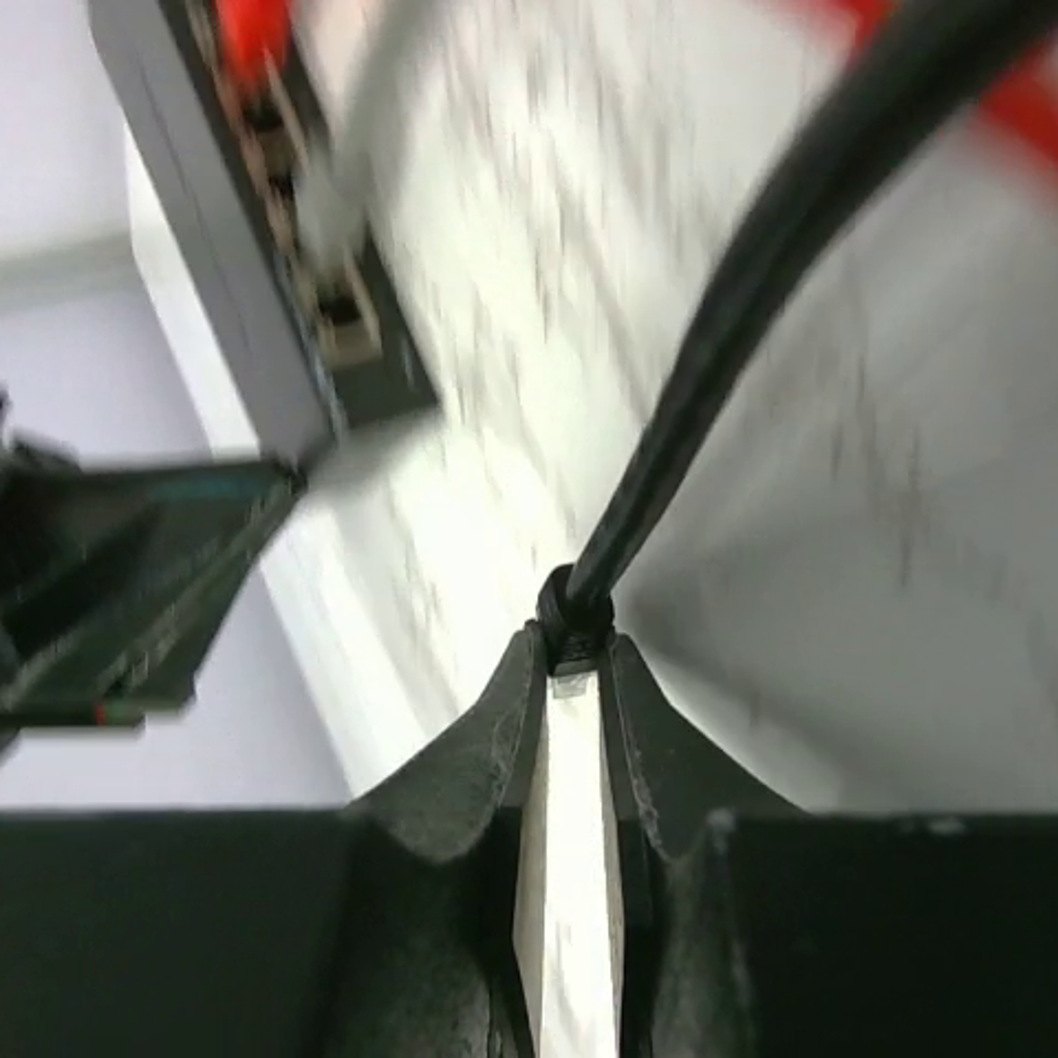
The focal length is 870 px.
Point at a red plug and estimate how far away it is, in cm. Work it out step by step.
Position in the image: (245, 54)
Edge pixels: (221, 47), (287, 47)
Size in the image = 287 - 221 = 66 px
Real size ~ 1.4 cm
Depth = focal length * real size / size in the image = 870 * 1.4 / 66 = 18.5 cm
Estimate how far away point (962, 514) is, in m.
0.086
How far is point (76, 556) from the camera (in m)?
0.229
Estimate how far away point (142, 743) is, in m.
0.659
